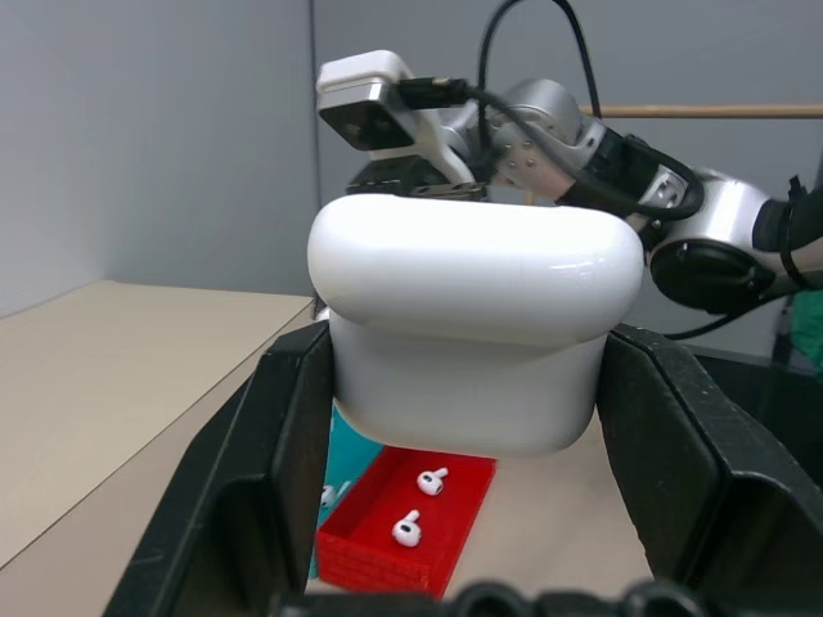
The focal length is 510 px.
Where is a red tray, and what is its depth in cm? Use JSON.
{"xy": [361, 558], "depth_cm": 26.5}
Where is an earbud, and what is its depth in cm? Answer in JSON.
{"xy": [430, 481], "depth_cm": 35.3}
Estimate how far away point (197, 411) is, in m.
0.44
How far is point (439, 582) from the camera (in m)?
0.26
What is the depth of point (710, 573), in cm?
6.4
